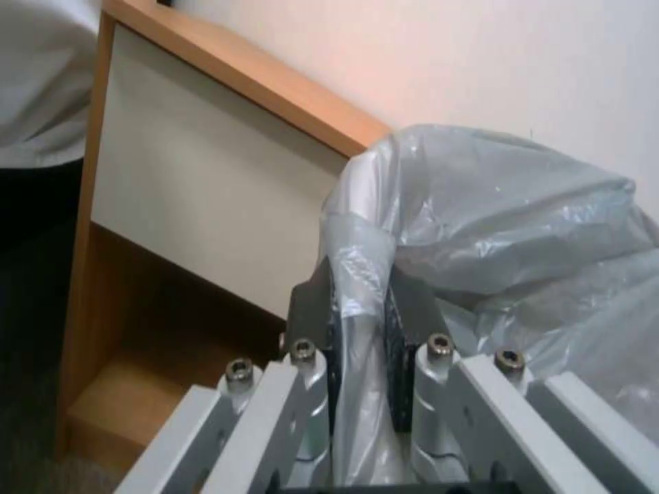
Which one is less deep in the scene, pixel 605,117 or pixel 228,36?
pixel 228,36

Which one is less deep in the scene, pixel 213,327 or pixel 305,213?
pixel 305,213

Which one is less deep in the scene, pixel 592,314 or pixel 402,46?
pixel 592,314

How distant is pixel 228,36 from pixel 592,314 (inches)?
18.8

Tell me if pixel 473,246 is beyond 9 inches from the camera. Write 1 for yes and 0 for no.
0

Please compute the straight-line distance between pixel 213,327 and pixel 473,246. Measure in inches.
22.2

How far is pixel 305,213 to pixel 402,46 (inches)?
14.6

